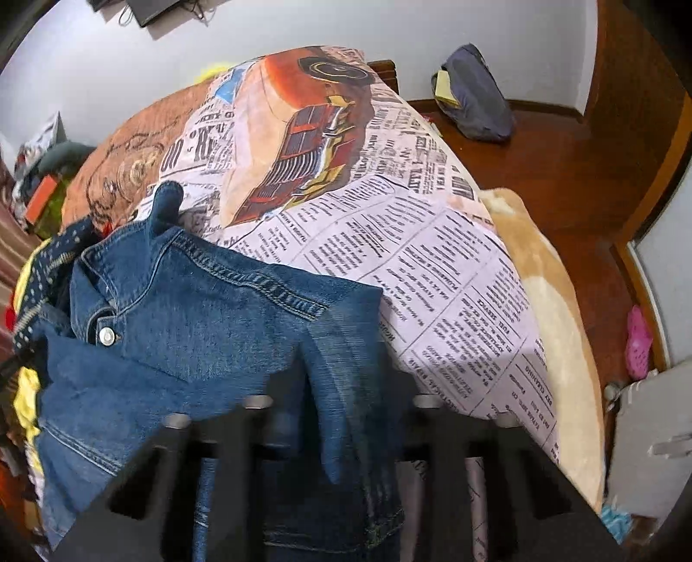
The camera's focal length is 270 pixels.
So how far away from us is the dark bag seen at x=476, y=95 in this picture?
Answer: 80.2 centimetres
Where along the depth axis is the spot at x=212, y=147, counting from the camera?
Answer: 29.6 centimetres
Need the camera-distance difference: the spot at x=325, y=215 minus the newspaper-print cover seen at x=433, y=260.
Answer: 4.1 centimetres
Farther one, the beige blanket seen at x=562, y=329 or the spot at x=511, y=169?
Answer: the spot at x=511, y=169
At what distance from the camera does the denim seen at x=346, y=368 appear?
Answer: 10.5 centimetres
Between the spot at x=359, y=478 and the spot at x=123, y=403, which is nearer the lens?
Answer: the spot at x=359, y=478
Give the 3D distance separating the newspaper-print cover seen at x=433, y=260 and the beige blanket seen at x=562, y=329.
Answer: 9.7 centimetres
